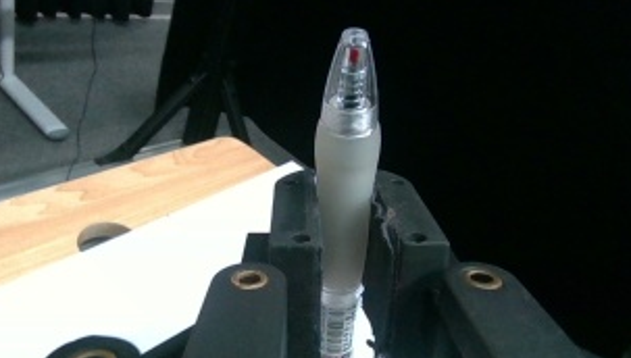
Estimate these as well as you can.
Give the 3D distance separating pixel column 117, row 296 and the pen at column 346, row 152. Answer in a sentence. Answer: Measured point to point, pixel column 117, row 296 and the pen at column 346, row 152 are 28.9 centimeters apart.
In terms of depth, which comes first from the camera: pixel column 409, row 9 or the pen at column 346, row 152? Answer in a sentence. Answer: Depth-wise, of pixel column 409, row 9 and the pen at column 346, row 152, the nearer is the pen at column 346, row 152.
From the camera, how far is pixel column 46, row 182? Answer in a sentence. Answer: The distance between the lens and pixel column 46, row 182 is 125.9 centimeters.
Which of pixel column 117, row 296 and pixel column 554, row 190 is at the front, depth-wise? Answer in a sentence. Answer: Measured from the camera, the closer of pixel column 117, row 296 and pixel column 554, row 190 is pixel column 117, row 296.
